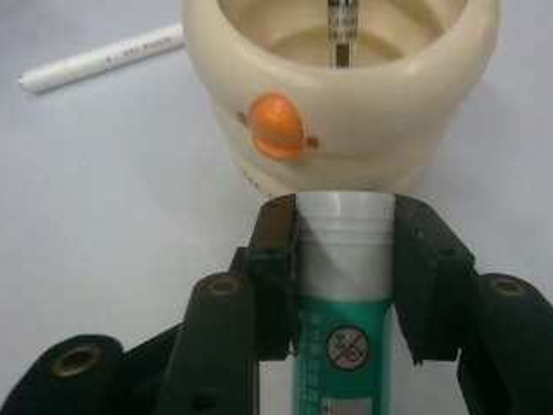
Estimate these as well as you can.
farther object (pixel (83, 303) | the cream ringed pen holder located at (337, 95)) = pixel (83, 303)
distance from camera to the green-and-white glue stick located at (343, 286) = 8.6 cm
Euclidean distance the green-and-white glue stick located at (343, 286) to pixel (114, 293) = 13.7 cm
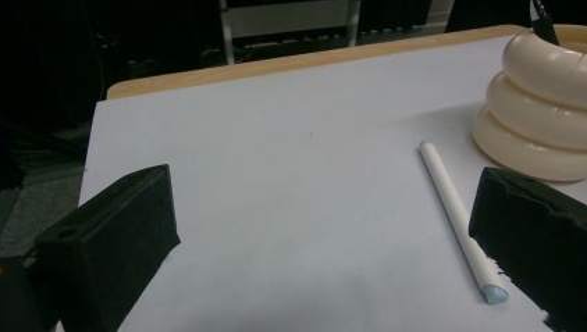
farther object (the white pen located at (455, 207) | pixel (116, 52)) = pixel (116, 52)
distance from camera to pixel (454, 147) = 28.1 cm
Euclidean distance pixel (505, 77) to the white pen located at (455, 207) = 12.1 cm
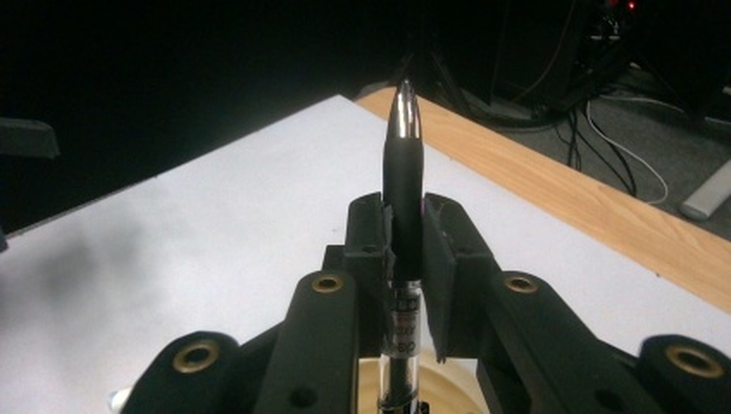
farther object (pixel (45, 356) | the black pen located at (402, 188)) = pixel (45, 356)
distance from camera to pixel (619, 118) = 149.9 cm
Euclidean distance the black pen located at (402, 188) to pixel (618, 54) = 189.3 cm
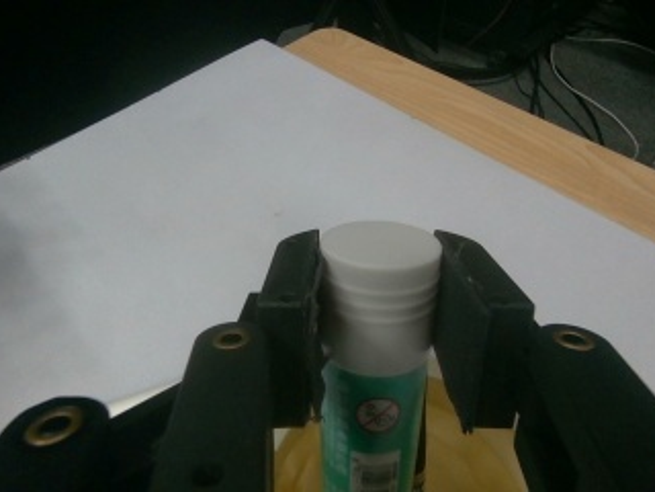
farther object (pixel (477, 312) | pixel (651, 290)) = pixel (651, 290)
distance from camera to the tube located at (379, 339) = 8.8 cm
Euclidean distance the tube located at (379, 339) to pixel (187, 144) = 31.9 cm
